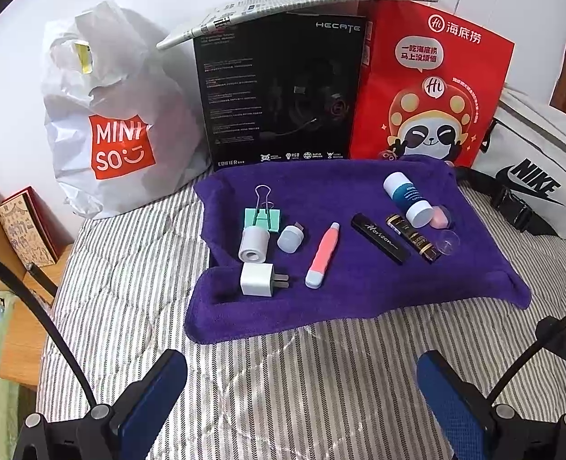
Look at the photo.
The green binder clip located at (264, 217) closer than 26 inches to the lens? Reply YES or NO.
YES
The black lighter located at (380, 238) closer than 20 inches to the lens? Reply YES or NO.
YES
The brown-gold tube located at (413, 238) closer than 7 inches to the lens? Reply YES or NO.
NO
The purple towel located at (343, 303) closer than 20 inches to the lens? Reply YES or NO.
YES
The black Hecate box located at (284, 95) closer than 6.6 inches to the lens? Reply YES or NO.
NO
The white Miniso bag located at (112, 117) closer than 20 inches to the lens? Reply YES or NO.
YES
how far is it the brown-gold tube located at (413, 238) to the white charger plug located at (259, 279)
Roughly 7.3 inches
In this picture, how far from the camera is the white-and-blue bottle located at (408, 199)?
Roughly 12.6 inches
